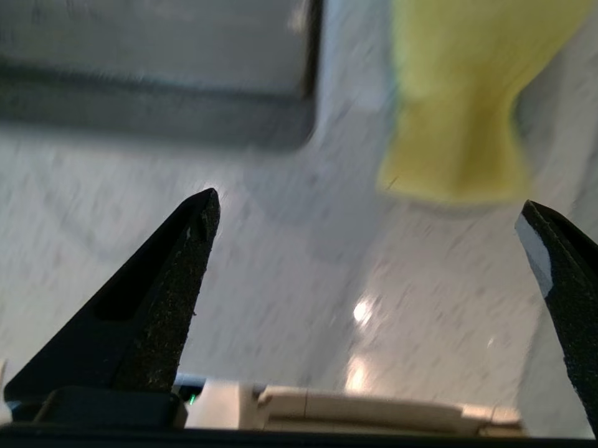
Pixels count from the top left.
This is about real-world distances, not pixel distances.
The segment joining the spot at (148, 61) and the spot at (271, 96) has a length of 5 cm.
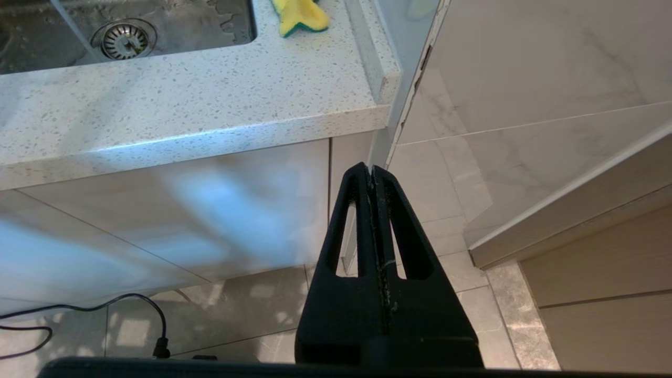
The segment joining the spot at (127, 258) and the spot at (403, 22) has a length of 58 cm.
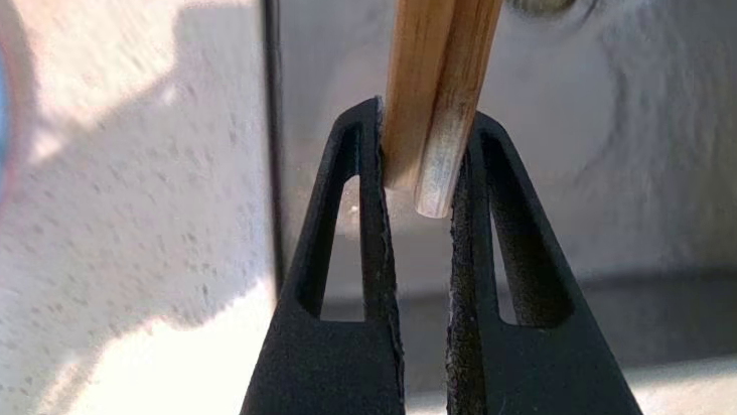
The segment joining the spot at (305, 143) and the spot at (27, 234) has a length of 28 cm.
